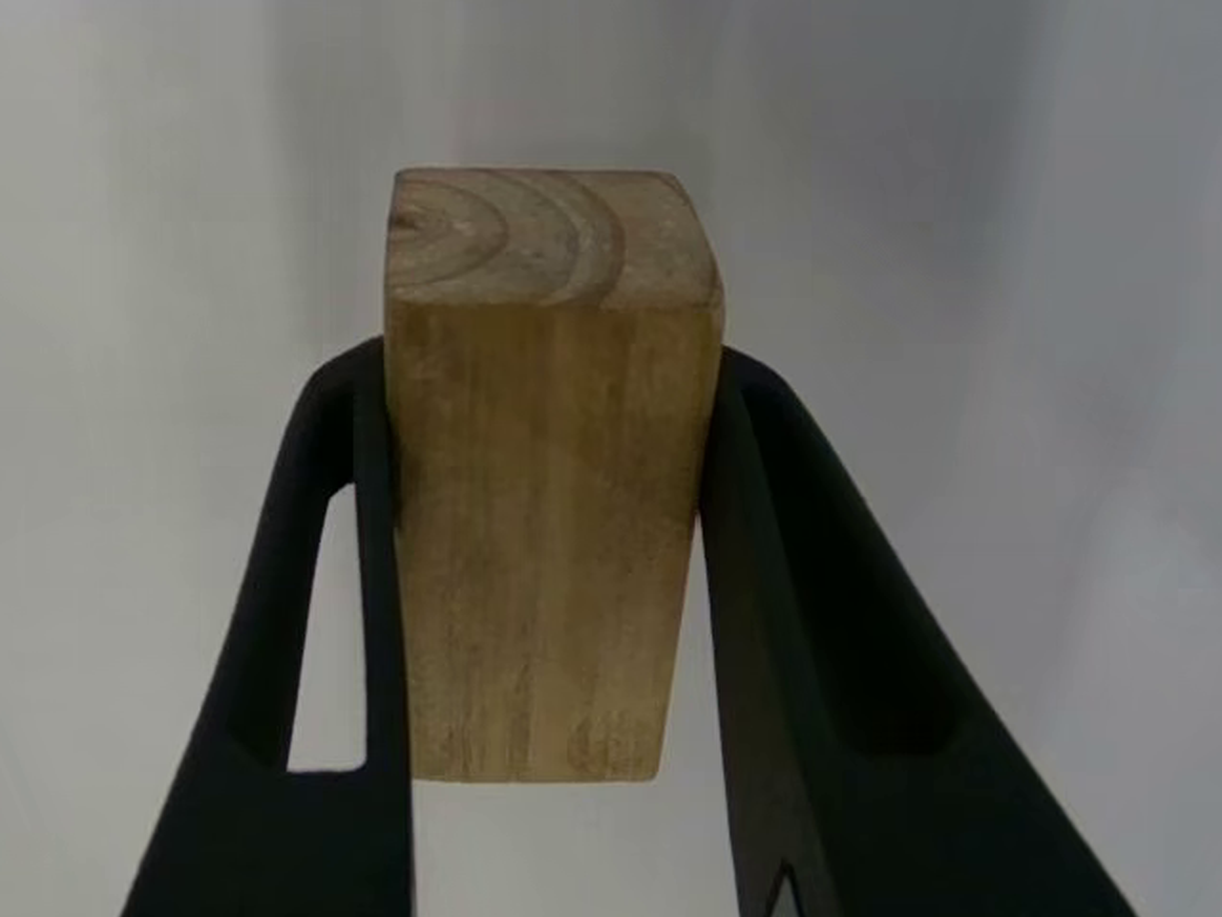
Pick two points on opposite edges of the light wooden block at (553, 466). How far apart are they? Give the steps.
True size: about 6.3 cm
Edges: (553, 170), (553, 782)
Size in pixels = 782 - 170 = 612 px
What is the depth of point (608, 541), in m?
0.12
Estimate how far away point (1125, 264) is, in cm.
15.7
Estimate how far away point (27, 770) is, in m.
0.22
